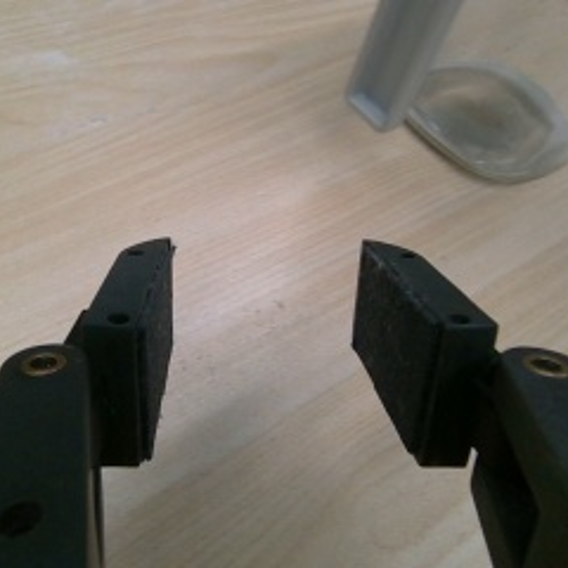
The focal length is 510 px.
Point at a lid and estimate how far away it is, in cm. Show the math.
Position in the image: (410, 53)
Edge pixels: (367, 39), (427, 68)
Size in the image = sqrt((427 - 367)^2 + (68 - 39)^2) = 67 px
Physical size: about 2.1 cm
Depth = focal length * physical size / size in the image = 510 * 2.1 / 67 = 16.0 cm
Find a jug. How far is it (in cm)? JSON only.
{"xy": [543, 100], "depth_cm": 21.9}
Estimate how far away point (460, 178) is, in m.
0.188
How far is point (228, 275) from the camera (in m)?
0.151
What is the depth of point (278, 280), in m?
0.152
